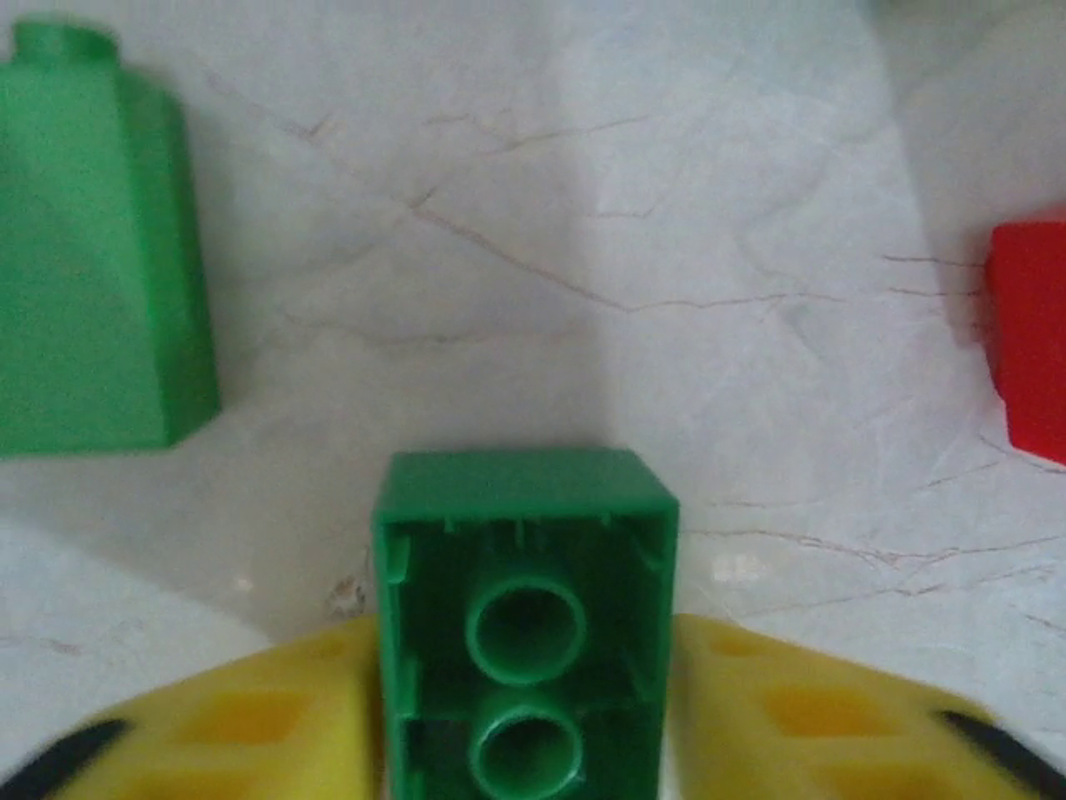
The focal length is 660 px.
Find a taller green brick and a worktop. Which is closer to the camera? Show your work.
Taller green brick: at (102, 267), depth: about 6.3 cm
Worktop: at (667, 250), depth: about 8.5 cm
Depths: 6.3 < 8.5
Answer: taller green brick
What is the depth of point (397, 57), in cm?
7.6
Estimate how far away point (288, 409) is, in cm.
8.4
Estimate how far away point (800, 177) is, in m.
0.085
